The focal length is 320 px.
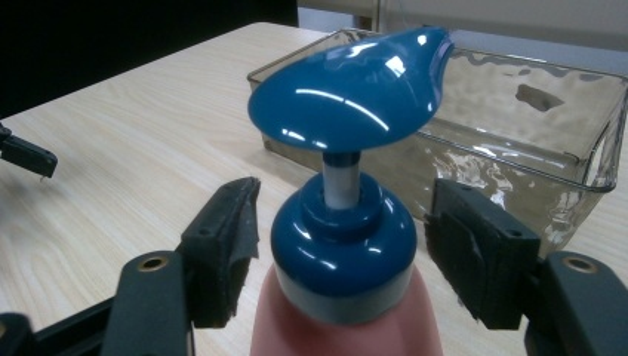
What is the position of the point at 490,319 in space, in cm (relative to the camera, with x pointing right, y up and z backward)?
(3.9, -3.1, -7.0)

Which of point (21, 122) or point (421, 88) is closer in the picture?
point (421, 88)

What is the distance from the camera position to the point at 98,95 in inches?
18.16

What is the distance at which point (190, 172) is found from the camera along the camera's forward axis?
0.312 metres

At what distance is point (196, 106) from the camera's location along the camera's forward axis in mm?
415

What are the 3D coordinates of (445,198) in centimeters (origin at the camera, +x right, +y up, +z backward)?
(3.6, -0.6, -8.8)

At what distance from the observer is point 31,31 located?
76.7 centimetres

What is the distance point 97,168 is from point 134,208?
0.295 feet

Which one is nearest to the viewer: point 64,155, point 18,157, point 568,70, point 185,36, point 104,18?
point 568,70

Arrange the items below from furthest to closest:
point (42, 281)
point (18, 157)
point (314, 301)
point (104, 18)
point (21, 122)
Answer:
point (104, 18), point (21, 122), point (18, 157), point (42, 281), point (314, 301)

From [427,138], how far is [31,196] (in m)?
0.355

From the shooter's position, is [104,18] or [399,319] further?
[104,18]

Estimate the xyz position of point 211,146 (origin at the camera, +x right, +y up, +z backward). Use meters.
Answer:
(-0.110, 0.034, -0.345)

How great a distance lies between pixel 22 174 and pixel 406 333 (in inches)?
16.11

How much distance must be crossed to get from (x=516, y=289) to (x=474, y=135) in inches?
11.48

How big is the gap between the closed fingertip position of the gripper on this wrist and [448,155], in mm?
112

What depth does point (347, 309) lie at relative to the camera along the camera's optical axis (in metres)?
0.075

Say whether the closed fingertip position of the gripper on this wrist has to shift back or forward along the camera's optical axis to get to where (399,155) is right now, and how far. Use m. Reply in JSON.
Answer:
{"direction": "forward", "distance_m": 0.108}

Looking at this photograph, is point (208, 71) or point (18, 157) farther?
point (208, 71)

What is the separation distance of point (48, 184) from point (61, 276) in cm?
13.1

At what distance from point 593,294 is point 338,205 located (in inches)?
1.85

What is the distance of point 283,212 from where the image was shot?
0.071 metres

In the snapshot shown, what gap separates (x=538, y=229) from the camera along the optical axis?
18.8 cm

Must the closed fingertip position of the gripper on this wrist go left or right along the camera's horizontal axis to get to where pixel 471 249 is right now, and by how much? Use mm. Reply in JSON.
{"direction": "right", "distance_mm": 28}

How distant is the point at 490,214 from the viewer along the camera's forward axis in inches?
2.86

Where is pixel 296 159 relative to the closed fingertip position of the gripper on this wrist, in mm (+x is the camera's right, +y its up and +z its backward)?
(-25, 24, -194)

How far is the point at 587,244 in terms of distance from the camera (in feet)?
0.728
